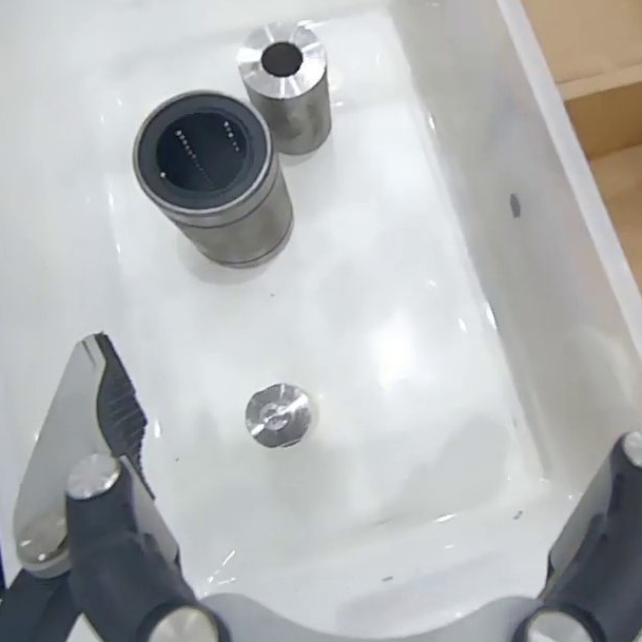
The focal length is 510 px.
[request] Check whether the width of the small stud @ (280, 416) is under 4 cm. (Y/N)
[reply] Y
[request] How far back from the lens is the smaller steel sleeve @ (285, 91)?
[reply] 21.3 cm or so.
[request] How far are the smaller steel sleeve @ (285, 91) and the small stud @ (280, 416) from each other?
[reply] My estimate is 13.5 cm.
